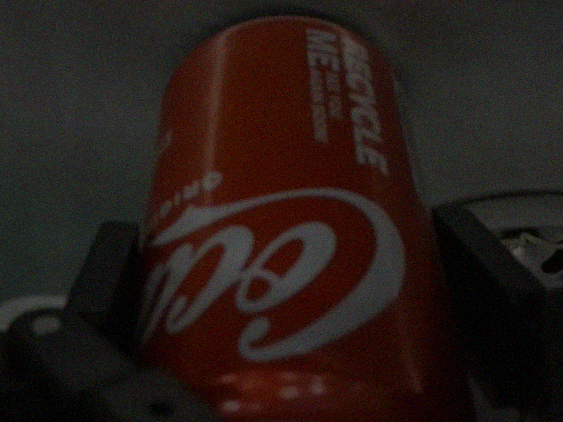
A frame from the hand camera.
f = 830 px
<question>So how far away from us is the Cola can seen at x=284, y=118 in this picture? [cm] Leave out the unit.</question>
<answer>15.4</answer>
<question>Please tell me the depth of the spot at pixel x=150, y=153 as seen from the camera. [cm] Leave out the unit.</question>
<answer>21.8</answer>
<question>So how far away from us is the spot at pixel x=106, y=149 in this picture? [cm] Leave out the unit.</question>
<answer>21.7</answer>
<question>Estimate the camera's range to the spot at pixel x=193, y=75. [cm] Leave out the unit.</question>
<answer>17.3</answer>
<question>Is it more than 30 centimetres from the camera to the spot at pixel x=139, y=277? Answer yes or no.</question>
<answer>no</answer>
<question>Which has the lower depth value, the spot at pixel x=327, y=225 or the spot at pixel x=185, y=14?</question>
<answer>spot at pixel x=327, y=225</answer>
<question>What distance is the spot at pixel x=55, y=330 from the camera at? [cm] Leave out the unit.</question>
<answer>11.2</answer>
